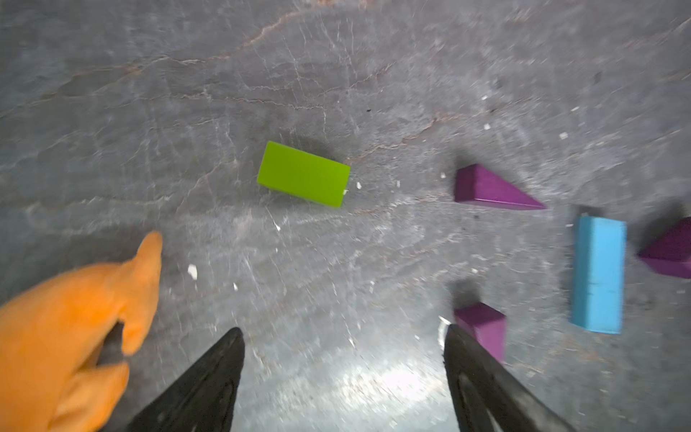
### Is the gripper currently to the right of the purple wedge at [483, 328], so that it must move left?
No

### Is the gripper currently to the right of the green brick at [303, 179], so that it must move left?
Yes

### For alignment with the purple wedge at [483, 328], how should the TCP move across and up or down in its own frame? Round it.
4 in right, then 2 in down

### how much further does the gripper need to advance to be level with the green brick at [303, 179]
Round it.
4 in

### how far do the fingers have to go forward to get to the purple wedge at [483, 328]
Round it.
2 in

